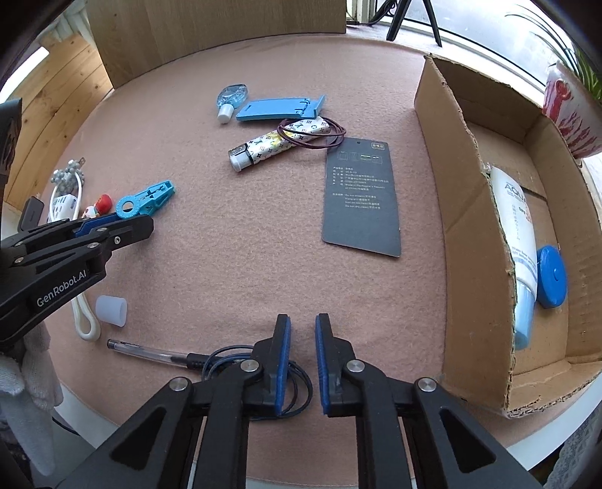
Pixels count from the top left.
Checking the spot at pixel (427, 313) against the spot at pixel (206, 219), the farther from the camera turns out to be the spot at pixel (206, 219).
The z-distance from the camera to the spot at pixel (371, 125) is 17.0 cm.
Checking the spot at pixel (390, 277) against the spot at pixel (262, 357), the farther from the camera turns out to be the spot at pixel (390, 277).
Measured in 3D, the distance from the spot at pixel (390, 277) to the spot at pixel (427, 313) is 3.3 cm.
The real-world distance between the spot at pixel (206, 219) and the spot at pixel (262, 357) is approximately 11.1 cm.
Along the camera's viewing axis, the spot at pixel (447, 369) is 10.6 cm out.
